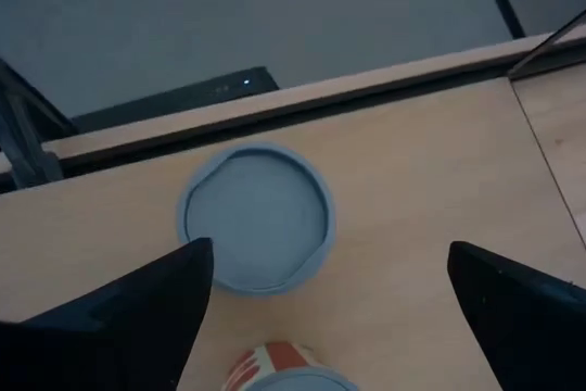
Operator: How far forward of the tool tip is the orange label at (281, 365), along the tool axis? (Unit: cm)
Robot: 1.6 cm.
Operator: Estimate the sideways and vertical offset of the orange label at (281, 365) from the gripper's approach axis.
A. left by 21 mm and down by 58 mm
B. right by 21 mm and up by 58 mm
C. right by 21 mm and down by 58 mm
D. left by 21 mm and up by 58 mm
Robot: A. left by 21 mm and down by 58 mm
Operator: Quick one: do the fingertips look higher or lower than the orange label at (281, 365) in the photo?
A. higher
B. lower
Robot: A. higher
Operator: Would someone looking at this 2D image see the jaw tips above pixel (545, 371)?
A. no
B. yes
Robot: B. yes
